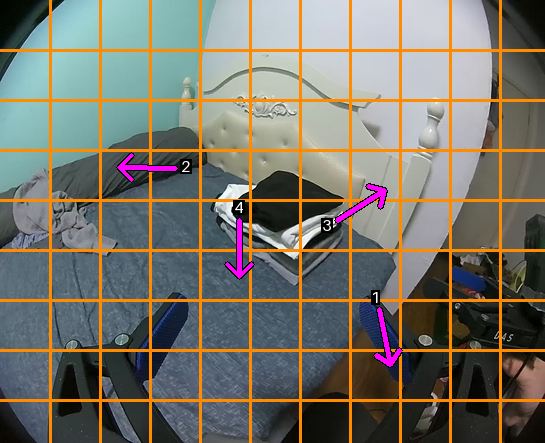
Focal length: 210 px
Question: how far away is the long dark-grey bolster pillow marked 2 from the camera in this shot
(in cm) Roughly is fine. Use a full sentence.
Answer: The range from the camera to the long dark-grey bolster pillow marked 2 is 78 centimeters.

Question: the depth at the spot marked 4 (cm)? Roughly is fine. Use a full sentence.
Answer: The spot marked 4 lies at roughly 56 centimeters from the camera.

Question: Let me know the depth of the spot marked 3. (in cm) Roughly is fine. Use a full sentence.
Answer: The distance from the camera to the spot marked 3 is 64 centimeters.

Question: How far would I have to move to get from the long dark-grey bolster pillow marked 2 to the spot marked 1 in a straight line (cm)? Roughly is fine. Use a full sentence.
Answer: distance from the long dark-grey bolster pillow marked 2 to the spot marked 1 is roughly 113 centimeters

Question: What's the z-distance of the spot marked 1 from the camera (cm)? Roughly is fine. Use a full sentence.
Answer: The distance between the lens and the spot marked 1 is 7 centimeters.

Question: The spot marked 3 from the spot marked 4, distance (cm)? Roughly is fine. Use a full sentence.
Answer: The 3D distance between the spot marked 3 and the spot marked 4 comes to 55 centimeters.

